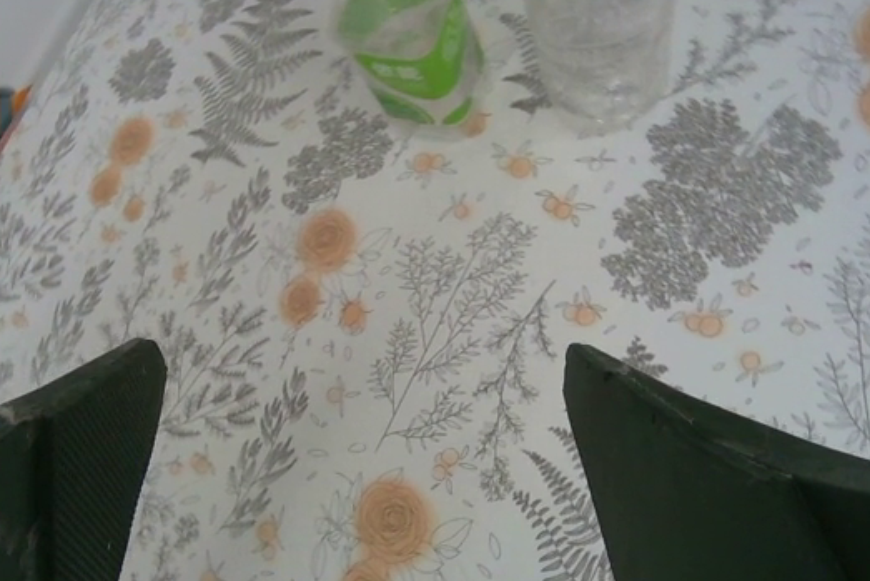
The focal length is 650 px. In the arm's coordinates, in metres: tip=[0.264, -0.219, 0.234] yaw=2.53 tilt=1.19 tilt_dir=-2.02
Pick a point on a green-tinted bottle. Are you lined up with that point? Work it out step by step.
Green-tinted bottle: at (405, 35)
Going straight down, the gripper lands at: (520, 421)
Gap right in the picture: about -0.025 m
Gap up in the picture: about 0.171 m
Picture right, in the arm's axes = (cos(yaw), sin(yaw)) = (cos(2.53), sin(2.53)) = (-0.819, 0.574)
Picture up, in the arm's axes = (-sin(yaw), cos(yaw)) = (-0.574, -0.819)
Move = gap right * picture right + gap up * picture up = -0.025 * (-0.819, 0.574) + 0.171 * (-0.574, -0.819) = (-0.078, -0.154) m
New position = tip + move = (0.264, -0.219) + (-0.078, -0.154) = (0.186, -0.373) m
Length of the move = sqrt((-0.078)^2 + (-0.154)^2) = 0.173 m
Lined up (within 0.02 m)? 0.173 >= 0.02, so no
